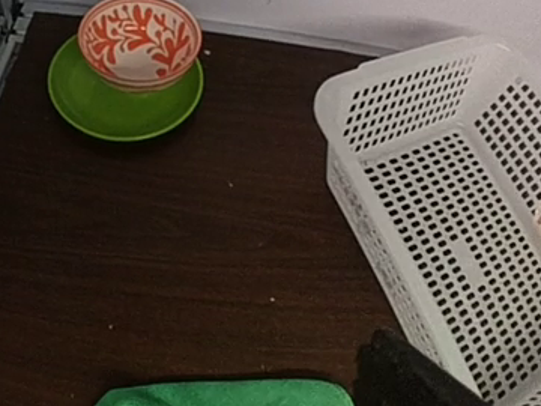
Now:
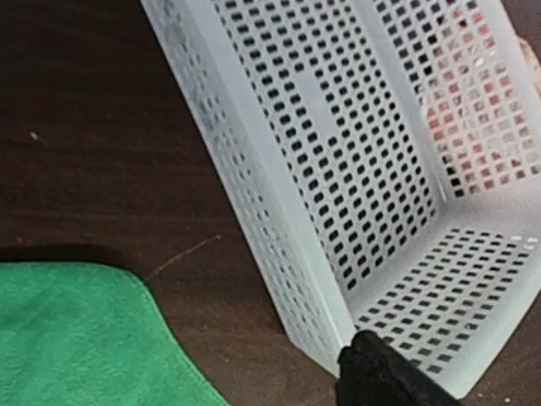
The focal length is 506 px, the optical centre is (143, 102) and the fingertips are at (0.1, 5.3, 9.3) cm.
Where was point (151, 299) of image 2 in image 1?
[351, 403]
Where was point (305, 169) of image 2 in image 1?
[461, 311]
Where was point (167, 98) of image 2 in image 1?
[360, 269]
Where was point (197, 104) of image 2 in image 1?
[381, 272]
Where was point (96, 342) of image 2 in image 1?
out of view
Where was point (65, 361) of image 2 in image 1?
out of view
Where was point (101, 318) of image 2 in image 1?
out of view
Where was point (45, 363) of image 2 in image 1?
out of view
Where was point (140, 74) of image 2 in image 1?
[341, 255]
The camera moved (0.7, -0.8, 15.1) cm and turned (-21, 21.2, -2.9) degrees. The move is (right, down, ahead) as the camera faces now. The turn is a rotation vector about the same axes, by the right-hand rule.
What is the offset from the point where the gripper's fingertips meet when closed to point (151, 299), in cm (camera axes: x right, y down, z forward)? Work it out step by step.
Same point in image 1: (351, 403)
Lens distortion: too large to triangulate
Estimated depth ≈ 24.8 cm
Right of the camera ≈ 0.4 cm
Down from the camera ≈ 10.2 cm
Offset = (right, down, depth) - fingertips = (0.4, 10.2, 24.8) - (0.1, 5.3, 9.3) = (0.3, 4.9, 15.5) cm
Would the fingertips close on that exact spot? no
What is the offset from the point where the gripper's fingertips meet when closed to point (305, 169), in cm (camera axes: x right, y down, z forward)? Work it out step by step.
Same point in image 1: (461, 311)
Lens distortion: too large to triangulate
Estimated depth ≈ 32.6 cm
Right of the camera ≈ 10.9 cm
Down from the camera ≈ 4.5 cm
Offset = (right, down, depth) - fingertips = (10.9, 4.5, 32.6) - (0.1, 5.3, 9.3) = (10.8, -0.8, 23.3) cm
Would the fingertips close on that exact spot? no
